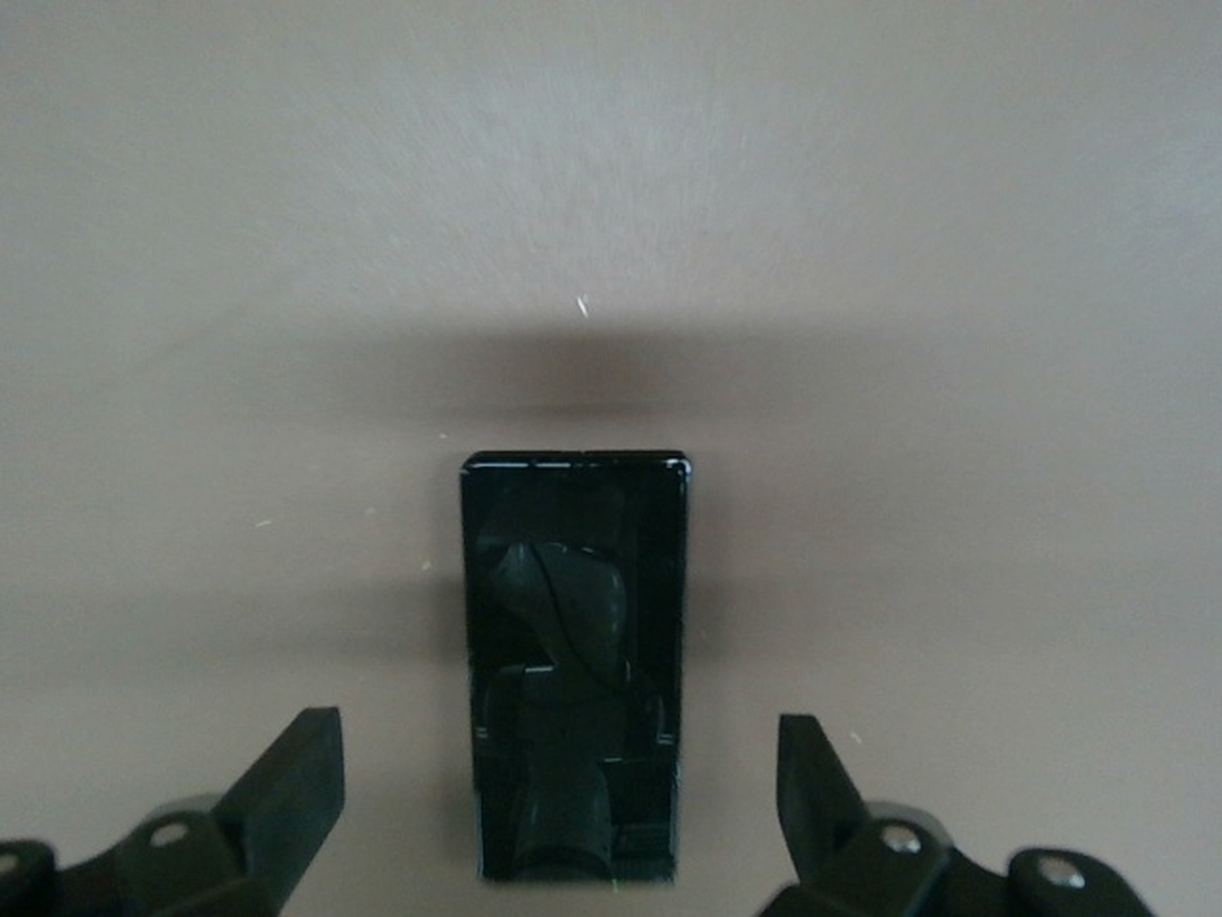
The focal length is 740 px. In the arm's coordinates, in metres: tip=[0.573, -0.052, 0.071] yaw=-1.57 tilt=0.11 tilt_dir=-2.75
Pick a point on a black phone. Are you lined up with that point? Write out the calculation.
Black phone: at (575, 535)
Going straight down, the gripper lands at: (569, 601)
Error right in the picture: about 0.002 m
Error up in the picture: about 0.021 m
Picture right, in the arm's axes = (cos(yaw), sin(yaw)) = (cos(-1.57), sin(-1.57)) = (0.001, -1.000)
Picture up, in the arm's axes = (-sin(yaw), cos(yaw)) = (1.000, 0.001)
Move = error right * picture right + error up * picture up = 0.002 * (0.001, -1.000) + 0.021 * (1.000, 0.001) = (0.021, -0.002) m
New position = tip + move = (0.573, -0.052) + (0.021, -0.002) = (0.594, -0.054) m
Distance to move = sqrt(0.021^2 + (-0.002)^2) = 0.021 m
Lined up (within 0.02 m)? 0.021 >= 0.02, so no
